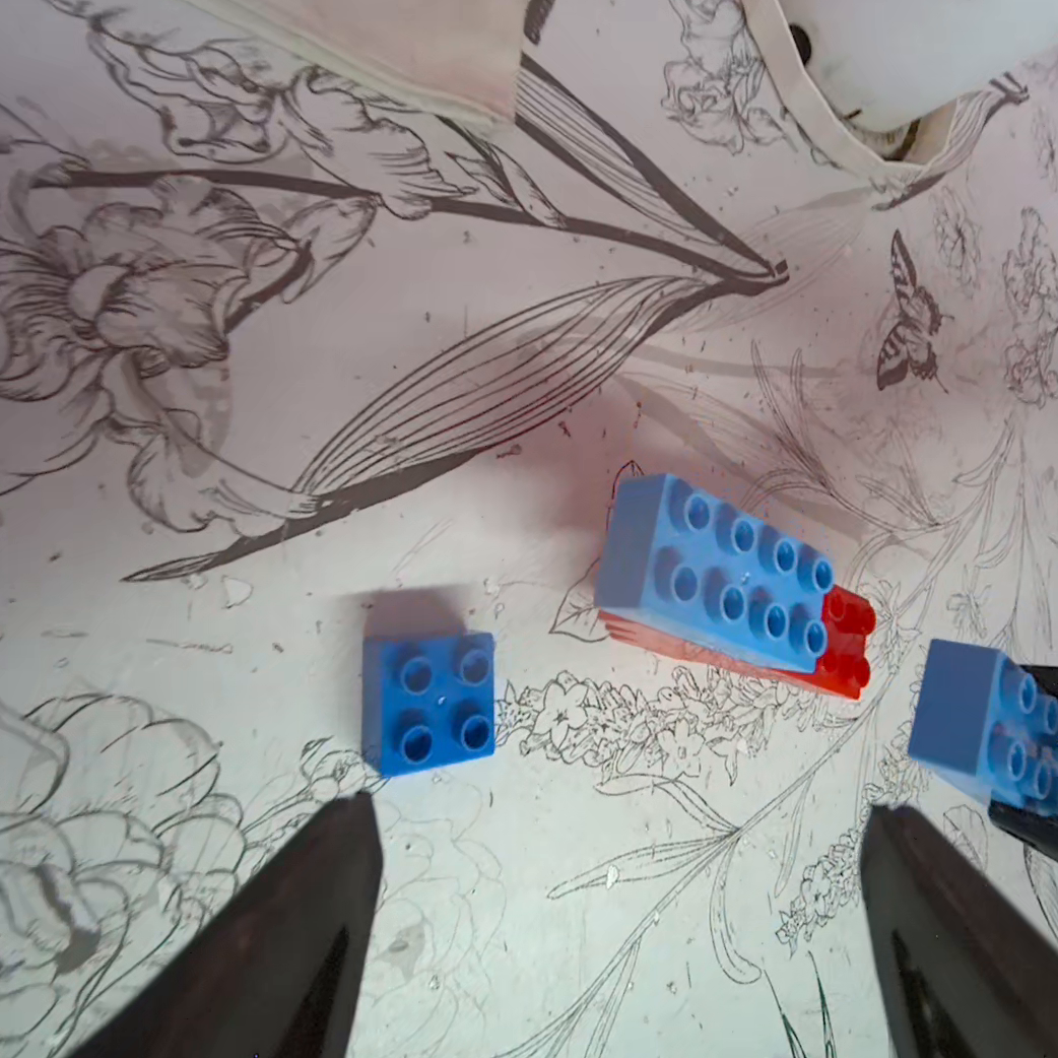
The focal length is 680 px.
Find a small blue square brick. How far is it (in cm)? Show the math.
Pixel: (424, 677)
Edges: (363, 707), (494, 702)
Size in pixels = sqrt((494 - 363)^2 + (707 - 702)^2) = 131 px
True size: about 3.4 cm
Distance from the camera = focal length * true size / size in pixels = 680 * 3.4 / 131 = 17.6 cm
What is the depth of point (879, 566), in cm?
33.5
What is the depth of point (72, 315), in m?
0.16
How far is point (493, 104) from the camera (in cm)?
22.7
